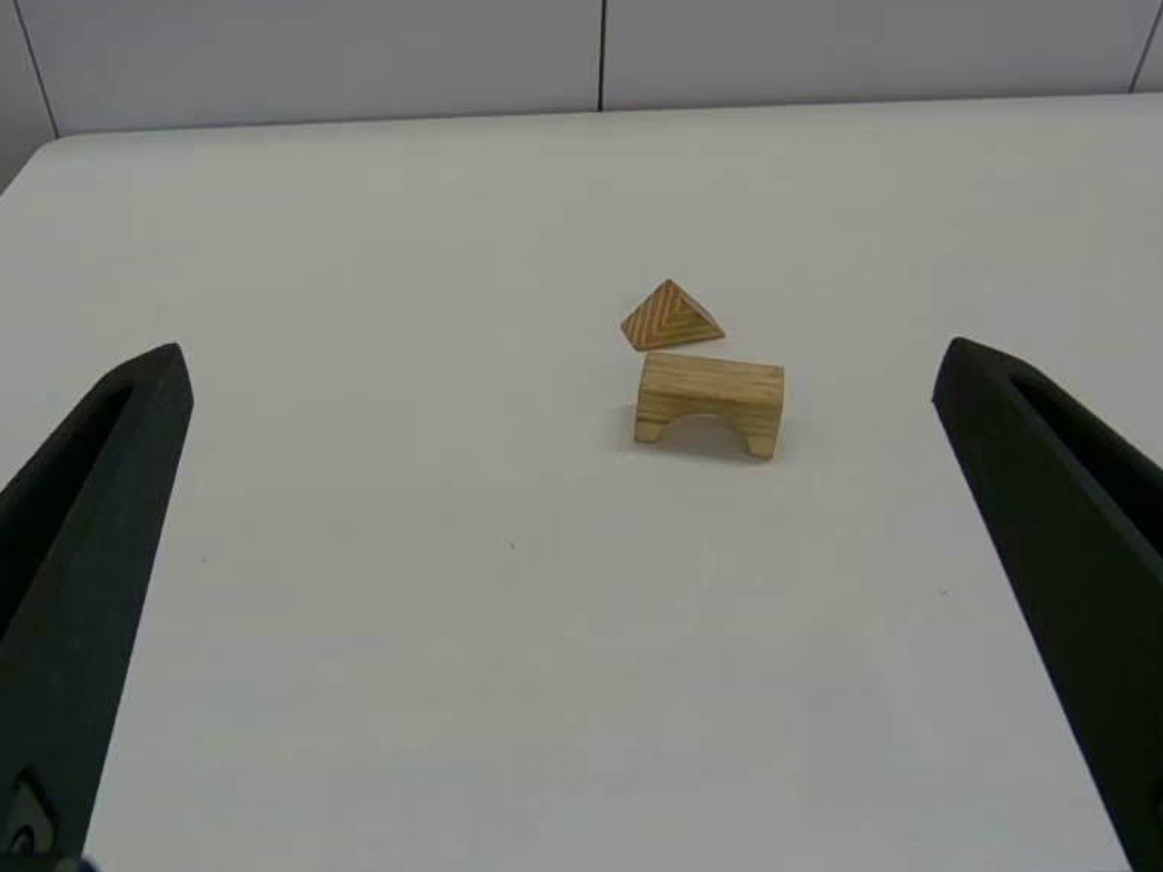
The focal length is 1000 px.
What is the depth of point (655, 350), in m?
0.490
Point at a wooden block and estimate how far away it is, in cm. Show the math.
Pixel: (692, 384)
Edges: (638, 394), (781, 413)
Apparent size = sqrt((781 - 638)^2 + (413 - 394)^2) = 144 px
Real size: about 5.9 cm
Depth = focal length * real size / apparent size = 1000 * 5.9 / 144 = 41.0 cm
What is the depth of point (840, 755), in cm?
31.9
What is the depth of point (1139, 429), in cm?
44.0
